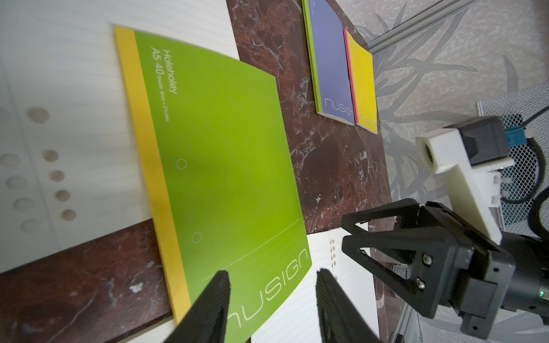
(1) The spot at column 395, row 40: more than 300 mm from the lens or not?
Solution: yes
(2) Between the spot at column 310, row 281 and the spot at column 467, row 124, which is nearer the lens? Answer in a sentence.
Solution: It looks like the spot at column 467, row 124 is nearer.
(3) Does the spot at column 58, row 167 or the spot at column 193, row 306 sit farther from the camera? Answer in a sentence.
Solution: It would be the spot at column 58, row 167.
